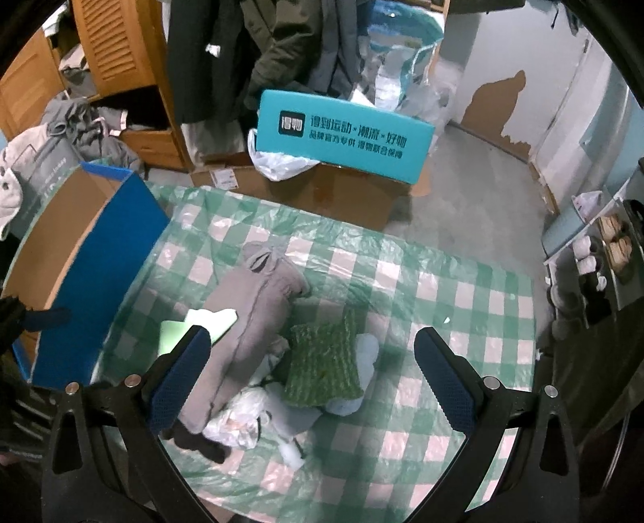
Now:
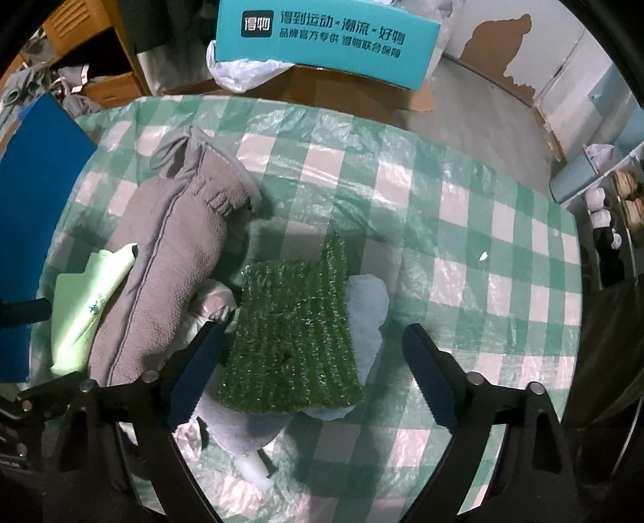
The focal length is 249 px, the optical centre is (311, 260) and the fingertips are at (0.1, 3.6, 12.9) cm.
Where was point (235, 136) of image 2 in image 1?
[285, 238]
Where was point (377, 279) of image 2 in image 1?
[373, 336]
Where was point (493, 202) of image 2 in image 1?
[457, 282]
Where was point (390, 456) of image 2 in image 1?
[381, 450]
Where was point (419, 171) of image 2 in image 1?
[404, 266]
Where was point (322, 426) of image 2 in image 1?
[337, 426]
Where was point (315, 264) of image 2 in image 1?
[337, 327]
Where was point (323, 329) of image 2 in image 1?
[342, 361]
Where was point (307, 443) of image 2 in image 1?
[327, 437]
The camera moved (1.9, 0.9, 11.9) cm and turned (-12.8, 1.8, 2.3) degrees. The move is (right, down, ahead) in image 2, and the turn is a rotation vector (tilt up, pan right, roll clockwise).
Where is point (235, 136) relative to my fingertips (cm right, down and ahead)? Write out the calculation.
Match in image 1: (285, 238)
Lens distortion: too large to triangulate
Depth ≈ 19.2 cm
Right of the camera ≈ -6.7 cm
Down from the camera ≈ -10.9 cm
From the fingertips = (right, down, depth) - fingertips = (-6.7, -10.9, 19.2) - (0.1, 3.6, 12.9) = (-6.8, -14.5, 6.3) cm
Is that point where the fingertips would close? no
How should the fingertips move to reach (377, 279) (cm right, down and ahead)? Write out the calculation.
Match in image 1: (373, 336)
Lens distortion: too large to triangulate
Depth ≈ 14.2 cm
Right of the camera = (x - centre x) × depth / focal length = (377 - 311) × 14.2 / 249 = 3.8 cm
Down from the camera = (y - centre y) × depth / focal length = (279 - 260) × 14.2 / 249 = 1.1 cm
From the fingertips = (right, down, depth) - fingertips = (3.8, 1.1, 14.2) - (0.1, 3.6, 12.9) = (3.7, -2.5, 1.3) cm
Is that point where the fingertips would close? no
